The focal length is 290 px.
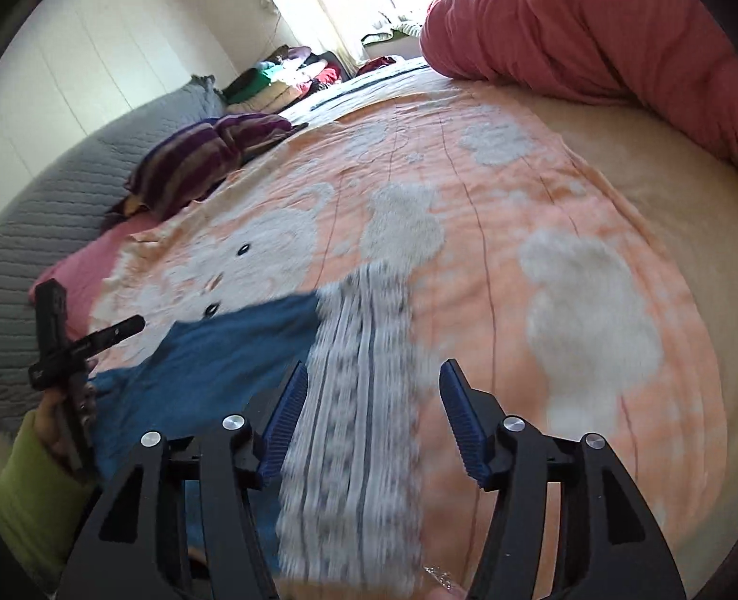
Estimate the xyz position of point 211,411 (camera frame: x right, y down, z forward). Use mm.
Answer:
(-127, 90, 199)

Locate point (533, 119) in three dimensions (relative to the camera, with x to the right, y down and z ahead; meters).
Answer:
(0.238, -0.260, 0.313)

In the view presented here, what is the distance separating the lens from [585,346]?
125 mm

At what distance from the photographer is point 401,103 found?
571 millimetres

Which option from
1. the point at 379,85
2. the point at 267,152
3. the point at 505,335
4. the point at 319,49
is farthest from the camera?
the point at 319,49

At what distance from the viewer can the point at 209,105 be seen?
1324mm

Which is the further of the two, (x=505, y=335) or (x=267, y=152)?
(x=267, y=152)

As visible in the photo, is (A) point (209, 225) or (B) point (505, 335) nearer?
(B) point (505, 335)

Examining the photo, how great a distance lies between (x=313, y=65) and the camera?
1.739m

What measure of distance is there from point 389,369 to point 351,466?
58 millimetres

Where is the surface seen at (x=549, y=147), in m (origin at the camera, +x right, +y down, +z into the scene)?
(0.208, -0.176, 0.256)

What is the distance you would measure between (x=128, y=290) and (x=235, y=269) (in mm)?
483

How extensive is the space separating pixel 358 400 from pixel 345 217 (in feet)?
0.785

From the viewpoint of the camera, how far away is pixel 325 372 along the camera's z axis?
175 millimetres

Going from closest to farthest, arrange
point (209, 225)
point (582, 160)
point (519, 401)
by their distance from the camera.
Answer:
point (519, 401) → point (582, 160) → point (209, 225)

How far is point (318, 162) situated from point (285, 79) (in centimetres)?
161.6

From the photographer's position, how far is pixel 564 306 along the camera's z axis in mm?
141

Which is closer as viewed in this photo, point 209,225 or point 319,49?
point 209,225

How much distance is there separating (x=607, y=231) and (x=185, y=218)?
80.0 cm

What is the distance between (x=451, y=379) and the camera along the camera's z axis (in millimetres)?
102

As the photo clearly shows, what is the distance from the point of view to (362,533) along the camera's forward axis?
0.104m

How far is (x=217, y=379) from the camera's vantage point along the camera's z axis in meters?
0.219

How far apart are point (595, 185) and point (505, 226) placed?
109 mm
